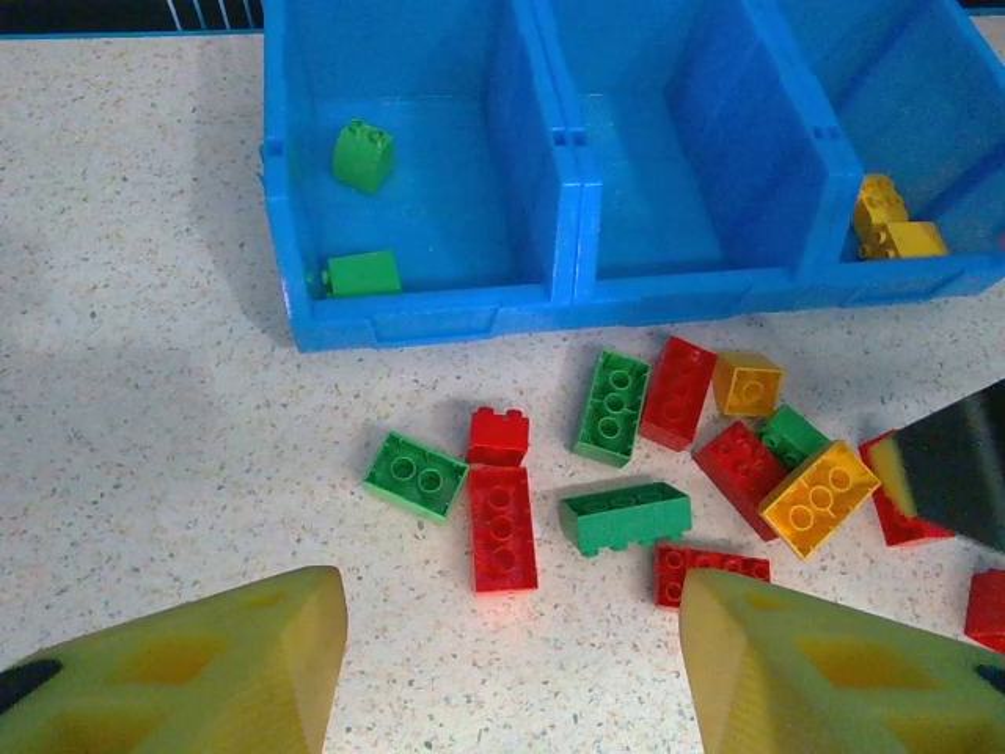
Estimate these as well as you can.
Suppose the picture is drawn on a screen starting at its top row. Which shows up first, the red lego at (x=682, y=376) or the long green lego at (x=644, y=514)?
the red lego
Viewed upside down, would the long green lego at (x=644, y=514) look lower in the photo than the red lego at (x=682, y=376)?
no
